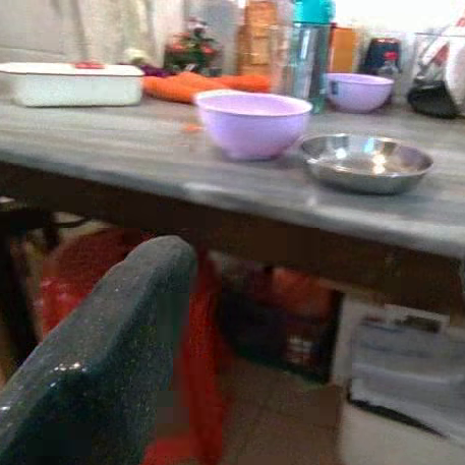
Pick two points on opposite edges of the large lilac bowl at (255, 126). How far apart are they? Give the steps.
Actual span ≈ 12.4 cm
Edges: (200, 122), (304, 131)
Span in the image = √((304 − 200)² + (131 − 122)²) = 104 px
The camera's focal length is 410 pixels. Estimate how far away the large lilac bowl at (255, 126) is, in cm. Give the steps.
Depth = focal length × actual span / span in the image = 410 × 12.4 / 104 = 48.9 cm
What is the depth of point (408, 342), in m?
0.875
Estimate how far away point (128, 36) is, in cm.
106.3
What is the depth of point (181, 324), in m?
0.091
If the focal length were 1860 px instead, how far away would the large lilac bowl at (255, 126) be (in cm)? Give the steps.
Depth = focal length × actual span / span in the image = 1860 × 12.4 / 104 = 221.8 cm
